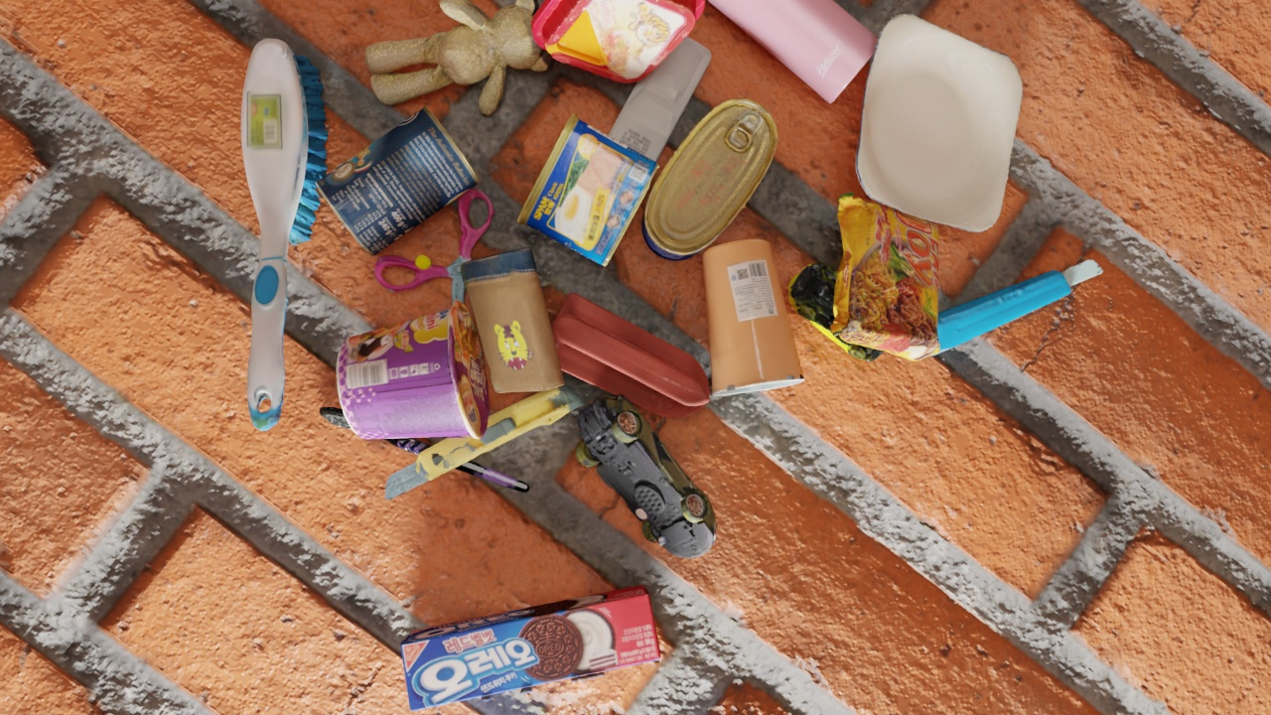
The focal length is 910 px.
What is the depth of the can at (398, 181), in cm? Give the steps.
Edges: (341, 221), (454, 142)
Physical size across the line of sight ≈ 11.3 cm
Size in the image = √((454 − 341)² + (221 − 142)²) = 138 px
Depth = focal length × physical size ÷ size in the image = 910 × 11.3 ÷ 138 = 74.5 cm
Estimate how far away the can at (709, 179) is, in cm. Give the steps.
Edges: (764, 108), (655, 253)
Physical size across the line of sight ≈ 15.6 cm
Size in the image = √((764 − 655)² + (253 − 108)²) = 181 px
Depth = focal length × physical size ÷ size in the image = 910 × 15.6 ÷ 181 = 78.4 cm
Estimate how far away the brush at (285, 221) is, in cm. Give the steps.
Edges: (280, 39), (277, 421)
Physical size across the line of sight ≈ 30.3 cm
Size in the image = √((280 − 277)² + (421 − 39)²) = 382 px
Depth = focal length × physical size ÷ size in the image = 910 × 30.3 ÷ 382 = 72.2 cm
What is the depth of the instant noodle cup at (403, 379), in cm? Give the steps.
Edges: (336, 371), (487, 371)
Physical size across the line of sight ≈ 12.1 cm
Size in the image = 487 − 336 = 151 px
Depth = focal length × physical size ÷ size in the image = 910 × 12.1 ÷ 151 = 72.9 cm
